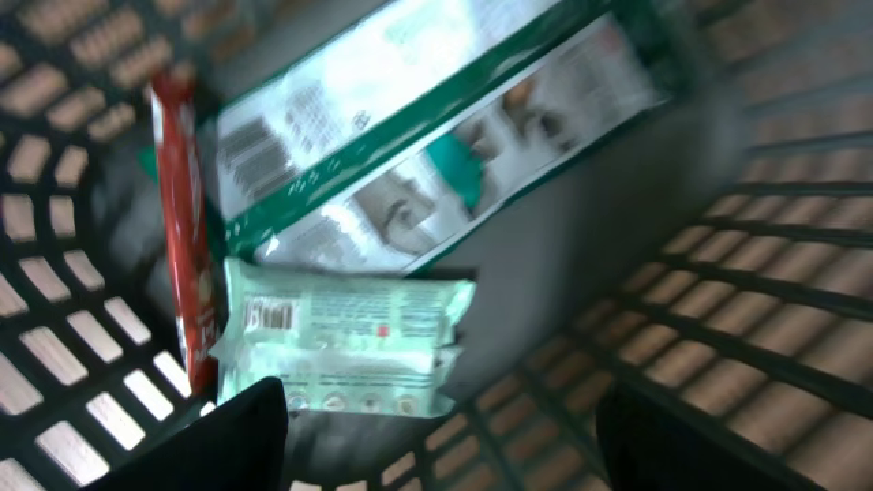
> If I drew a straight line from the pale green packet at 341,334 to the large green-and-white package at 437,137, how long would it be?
Approximately 13 cm.
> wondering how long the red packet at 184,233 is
Approximately 17 cm.
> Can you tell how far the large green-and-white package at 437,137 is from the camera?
Approximately 26 cm.
